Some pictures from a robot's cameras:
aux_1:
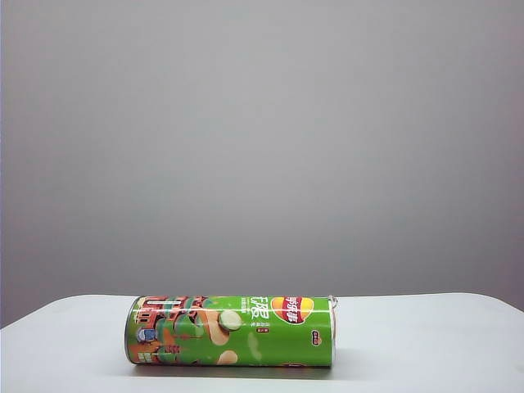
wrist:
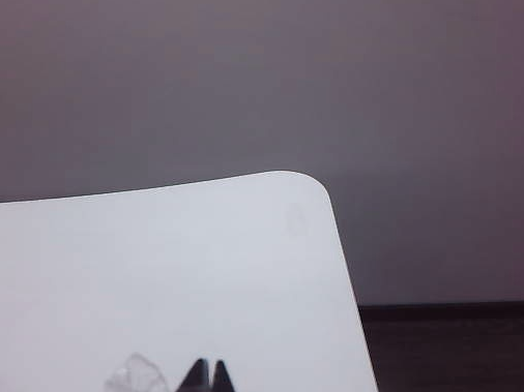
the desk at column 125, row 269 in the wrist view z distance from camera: 0.395 meters.
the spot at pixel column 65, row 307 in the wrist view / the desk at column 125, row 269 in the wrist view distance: 0.053 meters.
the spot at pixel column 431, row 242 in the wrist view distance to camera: 0.999 meters.
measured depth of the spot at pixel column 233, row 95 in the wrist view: 0.751 meters.
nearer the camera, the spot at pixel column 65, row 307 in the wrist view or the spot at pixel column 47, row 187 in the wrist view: The spot at pixel column 65, row 307 in the wrist view.
